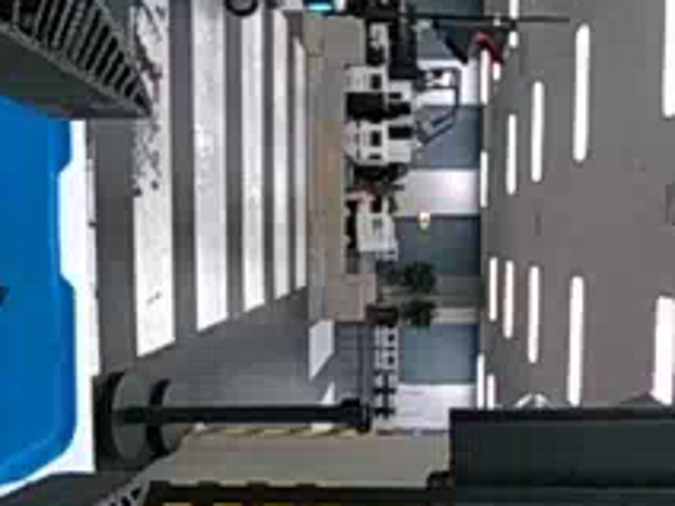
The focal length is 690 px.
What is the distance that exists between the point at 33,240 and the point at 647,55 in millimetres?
5210

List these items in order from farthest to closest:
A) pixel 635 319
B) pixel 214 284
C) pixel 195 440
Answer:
pixel 635 319
pixel 214 284
pixel 195 440

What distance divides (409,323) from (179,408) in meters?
8.882

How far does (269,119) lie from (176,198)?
81.93 inches

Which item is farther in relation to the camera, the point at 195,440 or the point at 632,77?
the point at 632,77

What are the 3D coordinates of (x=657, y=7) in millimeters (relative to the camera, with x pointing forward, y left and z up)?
(4716, -2226, 1706)

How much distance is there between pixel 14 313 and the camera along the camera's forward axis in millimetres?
486

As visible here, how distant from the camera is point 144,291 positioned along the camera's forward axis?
9.174ft

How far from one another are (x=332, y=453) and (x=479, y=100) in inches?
357.26

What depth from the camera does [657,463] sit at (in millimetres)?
1684

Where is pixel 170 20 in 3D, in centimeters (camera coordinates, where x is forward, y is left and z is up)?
(311.0, 71.5, 100.2)

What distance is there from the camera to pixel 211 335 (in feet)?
12.117

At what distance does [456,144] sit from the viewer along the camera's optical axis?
11.082 metres

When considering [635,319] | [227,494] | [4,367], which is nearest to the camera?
[4,367]

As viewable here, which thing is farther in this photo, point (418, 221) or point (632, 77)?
point (418, 221)

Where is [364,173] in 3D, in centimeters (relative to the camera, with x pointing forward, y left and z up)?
(1050.8, -43.0, 118.8)

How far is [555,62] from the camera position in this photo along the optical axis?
7.600 meters

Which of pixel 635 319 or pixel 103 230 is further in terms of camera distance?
pixel 635 319

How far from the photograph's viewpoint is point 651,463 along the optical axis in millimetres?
1686

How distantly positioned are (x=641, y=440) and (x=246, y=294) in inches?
121.54

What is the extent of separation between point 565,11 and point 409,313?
552.3cm

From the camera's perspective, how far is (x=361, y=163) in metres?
9.810

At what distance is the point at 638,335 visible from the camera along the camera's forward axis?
4.776m
